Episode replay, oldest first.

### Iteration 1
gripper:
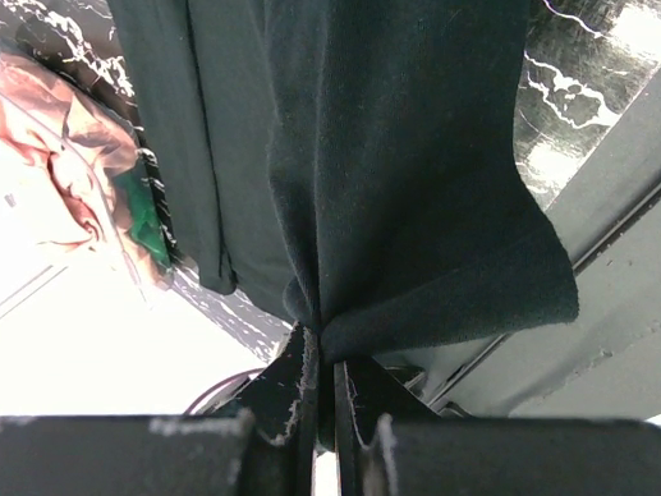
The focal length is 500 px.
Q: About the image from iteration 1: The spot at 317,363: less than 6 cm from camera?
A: No.
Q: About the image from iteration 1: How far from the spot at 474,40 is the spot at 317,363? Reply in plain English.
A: The real-world distance between the spot at 317,363 and the spot at 474,40 is approximately 11.4 cm.

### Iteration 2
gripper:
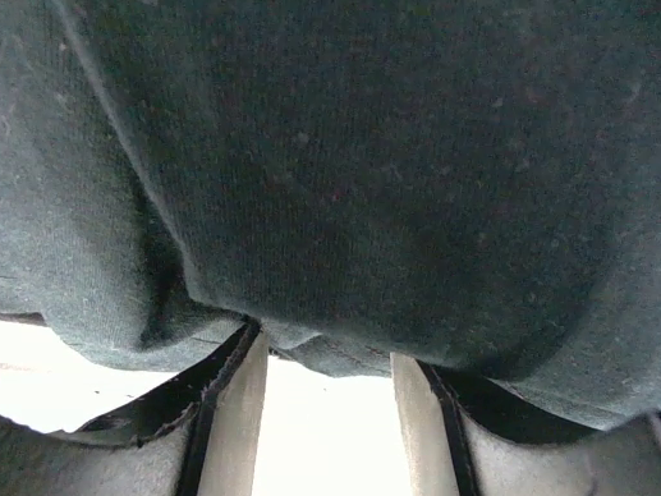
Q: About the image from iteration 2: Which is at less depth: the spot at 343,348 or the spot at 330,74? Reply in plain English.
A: Looking at the spot at 343,348 and the spot at 330,74, the camera sits closer to the spot at 330,74.
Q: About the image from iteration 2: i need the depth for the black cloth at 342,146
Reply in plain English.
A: The distance between the camera and the black cloth at 342,146 comes out to 6.4 cm.
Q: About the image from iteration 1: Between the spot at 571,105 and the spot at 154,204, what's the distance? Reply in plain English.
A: Between the spot at 571,105 and the spot at 154,204, the distance is 58.4 cm.
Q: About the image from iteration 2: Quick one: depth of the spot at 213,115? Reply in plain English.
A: Relative to the camera, the spot at 213,115 sits at a depth of 6.4 cm.
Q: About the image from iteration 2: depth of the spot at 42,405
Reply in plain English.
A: The spot at 42,405 lies at roughly 27.5 cm from the camera.
